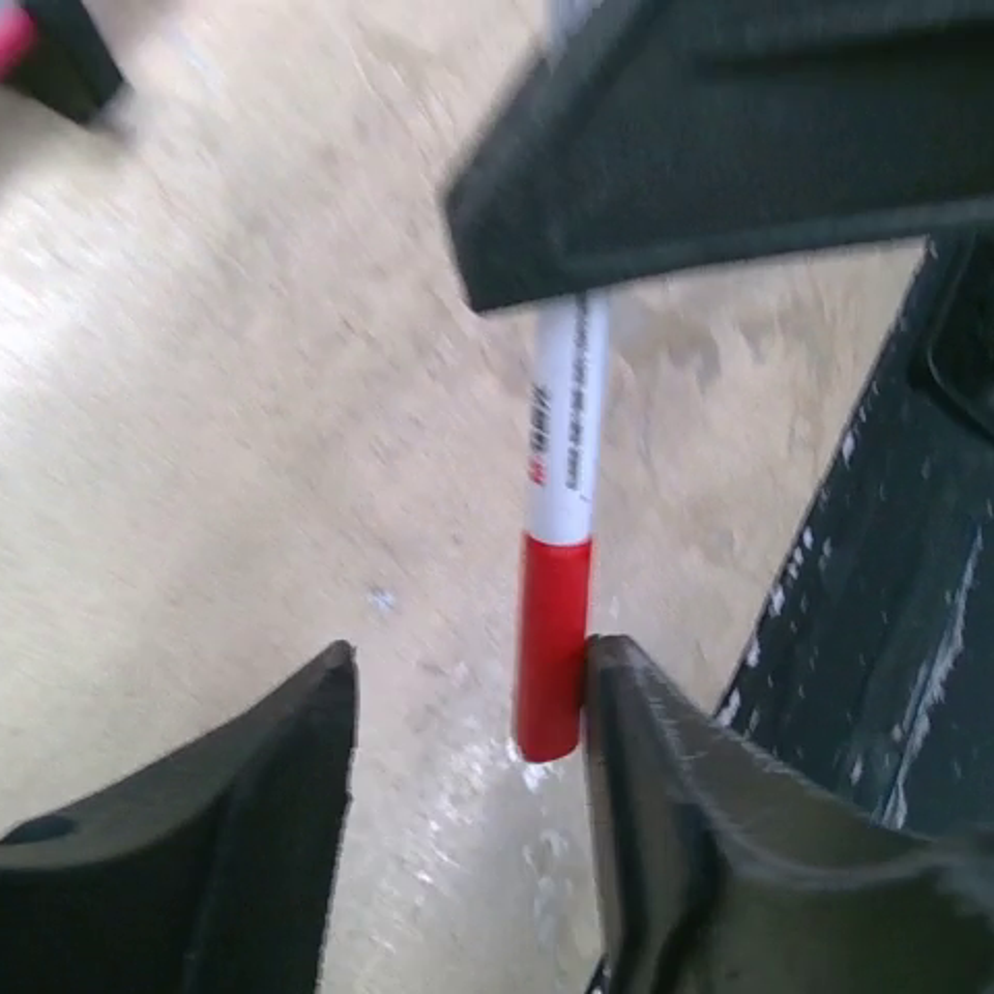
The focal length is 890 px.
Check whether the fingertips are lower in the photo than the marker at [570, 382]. Yes.
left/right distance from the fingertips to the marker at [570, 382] Approximately 1.3 centimeters right.
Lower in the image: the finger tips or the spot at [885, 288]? In the image, the finger tips appear lower than the spot at [885, 288].
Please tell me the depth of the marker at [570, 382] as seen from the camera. Looks like 11.7 centimeters.
